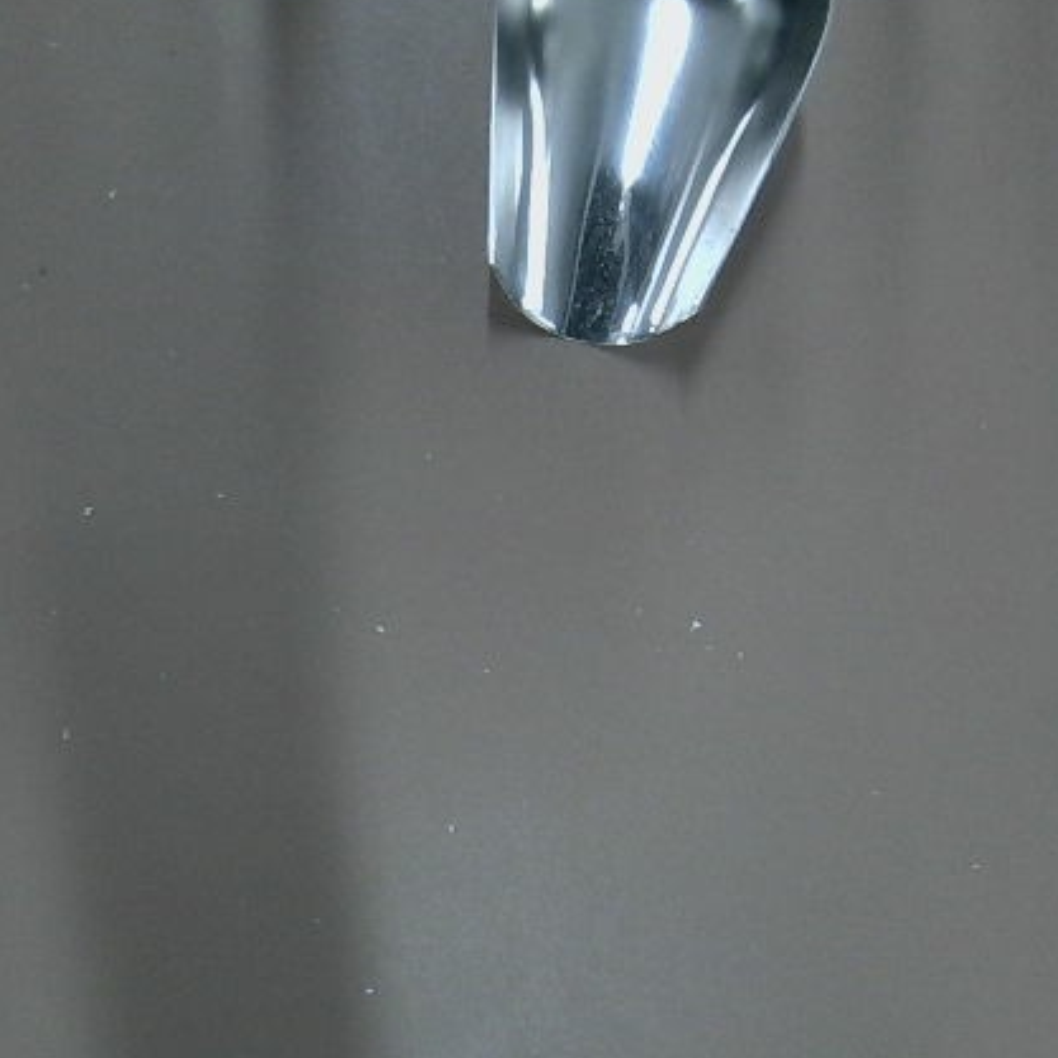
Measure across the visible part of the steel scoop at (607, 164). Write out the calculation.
Real span ≈ 8.8 cm
Endpoints: (485, 164), (775, 164)
Span in pixels = 775 - 485 = 290 px
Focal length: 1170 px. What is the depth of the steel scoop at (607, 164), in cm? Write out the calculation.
Distance = focal length * real span / span in pixels = 1170 * 8.8 / 290 = 35.5 cm
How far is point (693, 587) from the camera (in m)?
0.383
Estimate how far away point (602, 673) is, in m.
0.384
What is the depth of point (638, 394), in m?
0.382
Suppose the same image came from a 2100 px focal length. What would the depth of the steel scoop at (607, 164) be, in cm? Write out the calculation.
Distance = focal length * real span / span in pixels = 2100 * 8.8 / 290 = 63.7 cm
